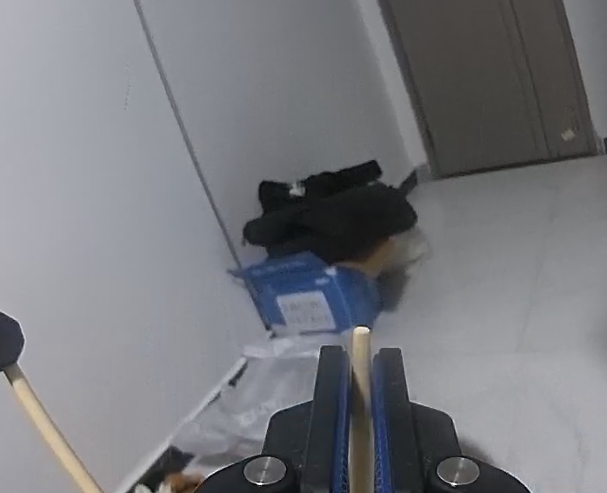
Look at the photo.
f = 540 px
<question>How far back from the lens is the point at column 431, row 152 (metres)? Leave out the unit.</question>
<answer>2.67</answer>
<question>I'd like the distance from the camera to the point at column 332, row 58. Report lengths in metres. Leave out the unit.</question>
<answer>2.15</answer>
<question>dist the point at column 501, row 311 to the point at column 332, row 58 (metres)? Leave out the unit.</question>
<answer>1.29</answer>
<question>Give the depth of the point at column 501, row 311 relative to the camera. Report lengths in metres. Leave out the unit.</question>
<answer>1.41</answer>
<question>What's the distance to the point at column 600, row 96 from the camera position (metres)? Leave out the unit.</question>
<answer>2.07</answer>
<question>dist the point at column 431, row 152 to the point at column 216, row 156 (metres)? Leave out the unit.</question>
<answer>1.47</answer>
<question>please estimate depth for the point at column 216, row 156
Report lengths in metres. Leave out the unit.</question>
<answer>1.54</answer>
